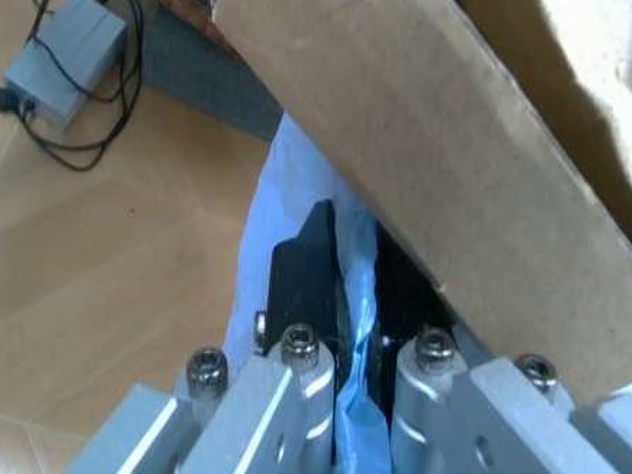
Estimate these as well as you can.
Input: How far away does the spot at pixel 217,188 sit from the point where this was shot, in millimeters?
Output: 1016 mm
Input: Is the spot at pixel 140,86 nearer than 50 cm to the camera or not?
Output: no
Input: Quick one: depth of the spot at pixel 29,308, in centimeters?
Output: 79.7 cm
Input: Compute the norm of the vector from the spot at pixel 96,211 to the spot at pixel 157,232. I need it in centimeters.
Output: 12.2 cm
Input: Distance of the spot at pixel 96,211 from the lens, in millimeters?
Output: 905 mm
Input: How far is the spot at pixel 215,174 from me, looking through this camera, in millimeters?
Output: 1027 mm
